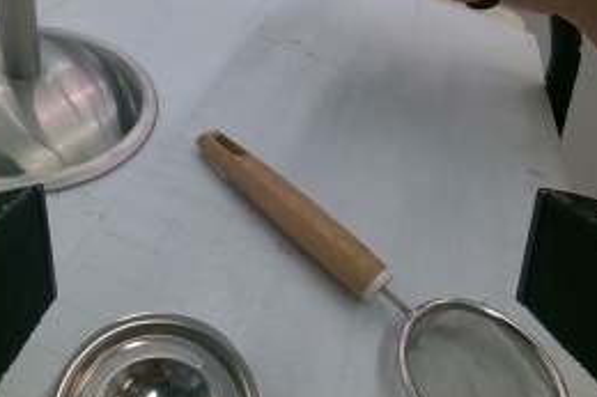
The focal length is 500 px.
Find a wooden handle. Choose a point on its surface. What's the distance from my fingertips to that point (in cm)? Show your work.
Where the fingertips would meet: at (282, 209), depth ~ 11.2 cm
Wooden handle: at (285, 205), depth ~ 24.1 cm
Ahead = object depth - fingertip depth = 24.1 - 11.2 = 12.9 cm
Right of the fingertips ~ 1.4 cm
Down from the fingertips ~ 0.6 cm
Total distance = sqrt(ahead**2 + right**2 + down**2) = sqrt(12.9**2 + 1.4**2 + 0.6**2) = 13.0 cm
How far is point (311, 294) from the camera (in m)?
0.23
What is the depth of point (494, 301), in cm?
24.7
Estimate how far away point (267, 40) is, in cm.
38.2
